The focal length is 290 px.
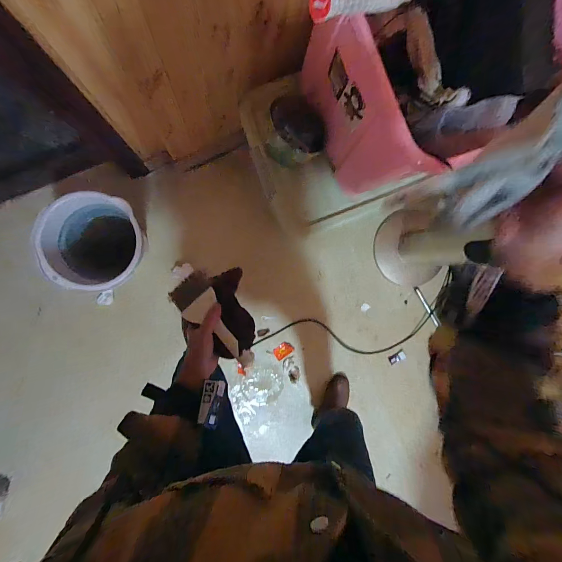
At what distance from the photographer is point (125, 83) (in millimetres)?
598

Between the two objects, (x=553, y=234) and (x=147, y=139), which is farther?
(x=147, y=139)

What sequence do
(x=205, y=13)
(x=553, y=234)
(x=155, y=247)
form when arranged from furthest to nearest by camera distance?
(x=155, y=247) > (x=205, y=13) > (x=553, y=234)

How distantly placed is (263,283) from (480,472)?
0.91m

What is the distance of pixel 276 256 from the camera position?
113.1 centimetres

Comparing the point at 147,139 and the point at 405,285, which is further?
the point at 405,285

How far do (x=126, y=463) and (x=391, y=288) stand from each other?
1093 mm

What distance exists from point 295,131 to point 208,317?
45.7cm

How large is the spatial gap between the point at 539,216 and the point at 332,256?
92.9 centimetres

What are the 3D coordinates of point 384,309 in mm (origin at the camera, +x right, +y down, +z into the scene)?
(434, 121, 1233)

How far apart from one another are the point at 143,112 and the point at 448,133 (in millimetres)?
683

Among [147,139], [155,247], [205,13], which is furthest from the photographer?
[155,247]

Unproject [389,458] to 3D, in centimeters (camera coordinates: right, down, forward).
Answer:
(42.6, 69.8, 115.9)

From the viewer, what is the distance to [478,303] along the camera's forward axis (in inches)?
11.54

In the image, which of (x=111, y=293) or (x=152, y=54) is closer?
(x=152, y=54)

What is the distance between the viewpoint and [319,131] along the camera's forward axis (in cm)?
69.2

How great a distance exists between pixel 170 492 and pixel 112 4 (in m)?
0.62

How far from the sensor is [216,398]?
0.45 meters

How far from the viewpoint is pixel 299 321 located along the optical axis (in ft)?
3.90

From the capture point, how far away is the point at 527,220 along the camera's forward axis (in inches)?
10.88

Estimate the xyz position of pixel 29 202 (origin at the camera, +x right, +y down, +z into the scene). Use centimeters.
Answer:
(-89.2, -27.7, 98.4)

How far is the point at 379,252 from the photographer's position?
1.20m

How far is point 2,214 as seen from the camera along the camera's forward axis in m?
0.99
